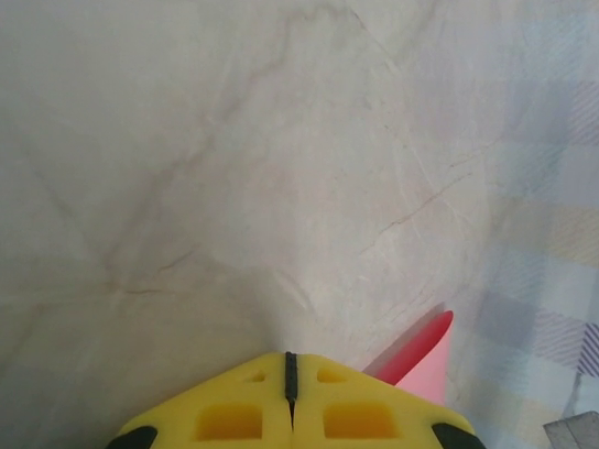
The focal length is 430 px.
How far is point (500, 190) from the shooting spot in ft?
0.633

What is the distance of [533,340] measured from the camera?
1.050 ft

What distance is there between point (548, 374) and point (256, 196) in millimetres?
438

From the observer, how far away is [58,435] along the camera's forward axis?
6.0 cm

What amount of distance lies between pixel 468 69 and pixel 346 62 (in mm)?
69

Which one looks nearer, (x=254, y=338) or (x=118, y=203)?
(x=118, y=203)

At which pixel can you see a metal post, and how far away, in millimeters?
(587, 439), 178 millimeters

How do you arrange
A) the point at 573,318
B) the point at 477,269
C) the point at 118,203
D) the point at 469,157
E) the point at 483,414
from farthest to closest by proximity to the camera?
the point at 573,318 → the point at 483,414 → the point at 477,269 → the point at 469,157 → the point at 118,203

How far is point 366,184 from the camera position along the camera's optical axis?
0.108 meters

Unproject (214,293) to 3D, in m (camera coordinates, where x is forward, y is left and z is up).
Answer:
(0.077, 0.015, -0.012)

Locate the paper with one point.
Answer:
(427, 367)

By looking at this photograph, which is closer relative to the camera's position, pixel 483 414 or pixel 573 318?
pixel 483 414

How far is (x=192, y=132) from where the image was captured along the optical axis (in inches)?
2.65

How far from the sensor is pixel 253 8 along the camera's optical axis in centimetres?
7.2

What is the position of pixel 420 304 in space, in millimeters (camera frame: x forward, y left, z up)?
(148, -41, -27)

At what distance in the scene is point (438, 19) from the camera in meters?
0.120

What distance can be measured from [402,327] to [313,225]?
0.065 meters

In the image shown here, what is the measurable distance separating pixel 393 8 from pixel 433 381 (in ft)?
0.428

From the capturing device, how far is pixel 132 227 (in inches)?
2.48
